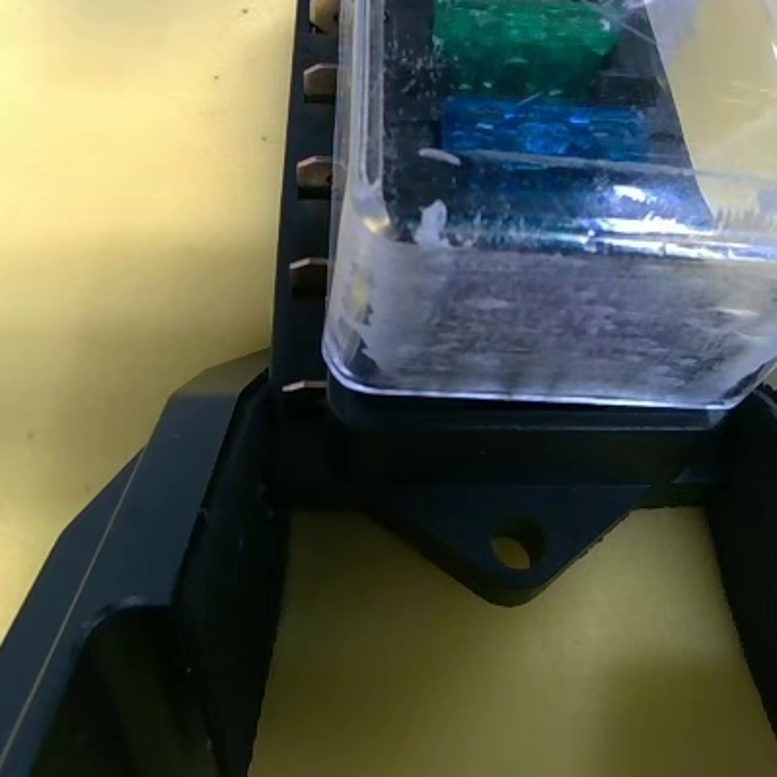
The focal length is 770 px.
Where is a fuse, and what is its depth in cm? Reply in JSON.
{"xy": [505, 45], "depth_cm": 7.5}
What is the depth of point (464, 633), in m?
0.09
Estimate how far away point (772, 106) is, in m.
0.07
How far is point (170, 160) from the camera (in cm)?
12.2
